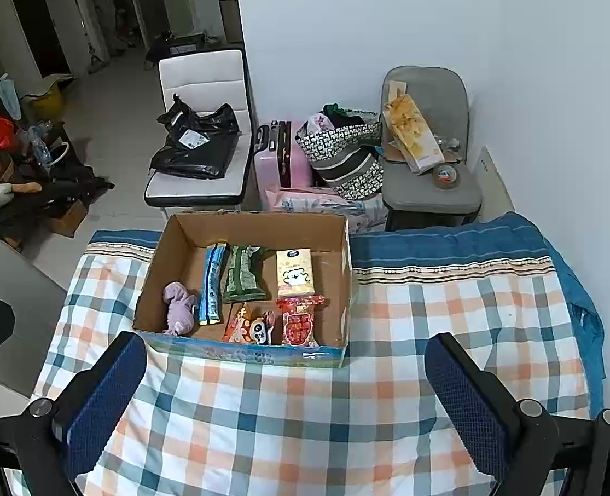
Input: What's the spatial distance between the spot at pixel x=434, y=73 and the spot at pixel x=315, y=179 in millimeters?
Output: roughly 687 millimeters
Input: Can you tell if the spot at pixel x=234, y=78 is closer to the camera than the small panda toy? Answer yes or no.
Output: no
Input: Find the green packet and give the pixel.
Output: x=243, y=275
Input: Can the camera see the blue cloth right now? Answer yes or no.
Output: yes
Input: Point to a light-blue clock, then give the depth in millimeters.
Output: This image doesn't seem to have a light-blue clock in it.
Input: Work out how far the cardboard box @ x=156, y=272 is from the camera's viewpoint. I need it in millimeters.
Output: roughly 573 millimeters
